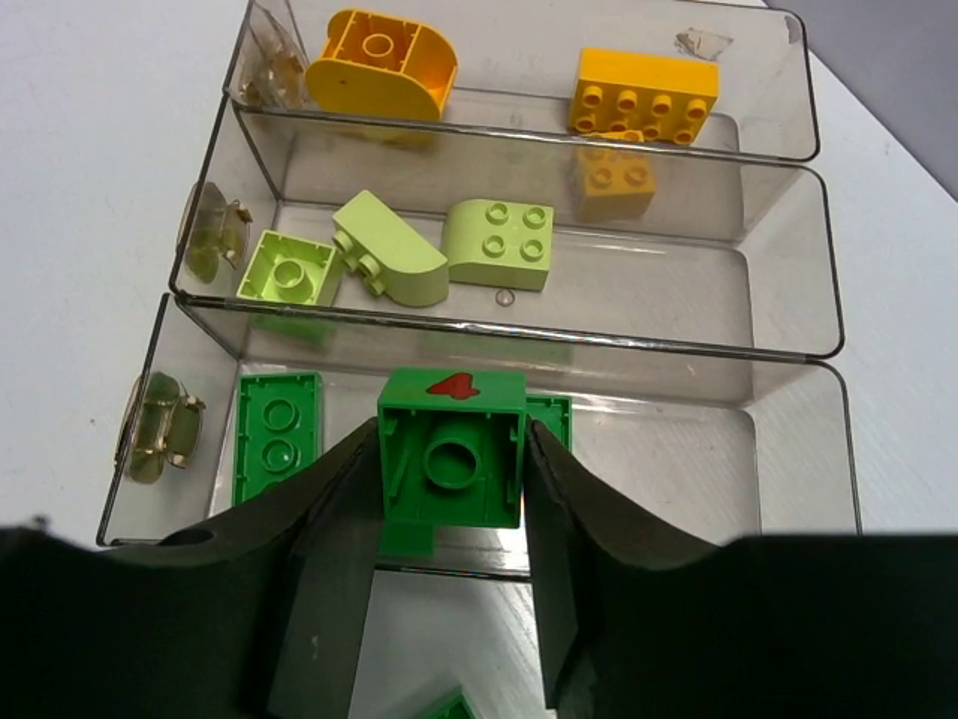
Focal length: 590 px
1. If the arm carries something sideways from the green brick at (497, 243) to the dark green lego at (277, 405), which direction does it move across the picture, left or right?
left
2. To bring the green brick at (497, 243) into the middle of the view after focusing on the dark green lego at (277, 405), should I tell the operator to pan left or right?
right
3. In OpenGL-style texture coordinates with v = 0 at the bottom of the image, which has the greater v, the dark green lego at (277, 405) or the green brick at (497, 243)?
the green brick
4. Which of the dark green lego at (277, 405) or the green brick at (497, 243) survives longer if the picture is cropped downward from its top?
the dark green lego
